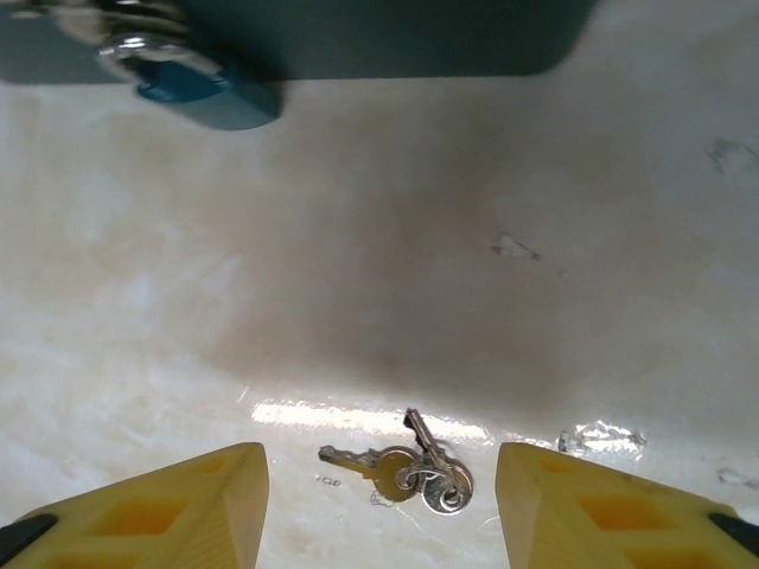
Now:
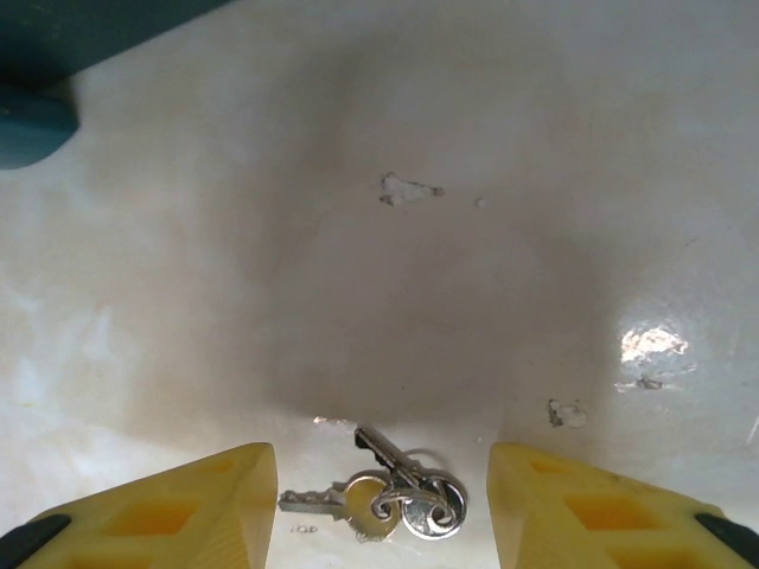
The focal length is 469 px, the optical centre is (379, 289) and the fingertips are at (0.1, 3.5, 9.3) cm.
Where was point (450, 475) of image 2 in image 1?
[464, 467]
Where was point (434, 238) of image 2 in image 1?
[521, 288]
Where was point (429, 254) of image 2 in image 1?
[514, 298]
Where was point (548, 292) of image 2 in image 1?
[589, 351]
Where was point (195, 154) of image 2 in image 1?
[363, 167]
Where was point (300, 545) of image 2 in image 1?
[320, 494]
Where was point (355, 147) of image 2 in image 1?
[488, 206]
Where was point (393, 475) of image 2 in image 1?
[424, 455]
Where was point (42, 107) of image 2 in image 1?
[258, 91]
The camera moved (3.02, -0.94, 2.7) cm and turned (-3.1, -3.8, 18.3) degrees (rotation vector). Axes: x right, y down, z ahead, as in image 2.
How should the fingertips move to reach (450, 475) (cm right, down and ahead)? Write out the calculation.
Same point in image 1: (464, 467)
Lens distortion: small
Without the rotation = (464, 467) rotated by (3.1, 3.8, -18.3) degrees = (542, 401)
Shift in x = 542 − 450 = 92 px
Pixels from centre = 542 − 379 = 163 px
Depth = (focal length × move right − pixels from centre × move ahead) ÷ shift = (469 × 3.02 − 163 × 2.7) ÷ 92 = (1416.38 − 440.1) ÷ 92 = 976.28 ÷ 92 = 10.6 cm
Right of the camera = (x − centre x) × depth ÷ focal length = (450 − 379) × 10.6 ÷ 469 = 1.6 cm
Down from the camera = (y − centre y) × depth ÷ focal length = (475 − 289) × 10.6 ÷ 469 = 4.2 cm
Offset = (right, down, depth) − fingertips = (1.6, 4.2, 10.6) − (0.1, 3.5, 9.3) = (1.5, 0.7, 1.3) cm
Between the fingers? maybe
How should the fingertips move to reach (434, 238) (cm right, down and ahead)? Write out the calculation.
Same point in image 1: (521, 288)
Lens distortion: small
Without the rotation = (521, 288) rotated by (3.1, 3.8, -18.3) degrees = (544, 212)
Shift in x = 544 − 434 = 110 px
Pixels from centre = 544 − 379 = 165 px
Depth = (focal length × move right − pixels from centre × move ahead) ÷ shift = (469 × 3.02 − 165 × 2.7) ÷ 110 = (1416.38 − 445.5) ÷ 110 = 970.88 ÷ 110 = 8.8 cm
Right of the camera = (x − centre x) × depth ÷ focal length = (434 − 379) × 8.8 ÷ 469 = 1.0 cm
Down from the camera = (y − centre y) × depth ÷ focal length = (238 − 289) × 8.8 ÷ 469 = -1.0 cm
Offset = (right, down, depth) − fingertips = (1.0, -1.0, 8.8) − (0.1, 3.5, 9.3) = (0.9, -4.5, -0.5) cm
Between the fingers? no
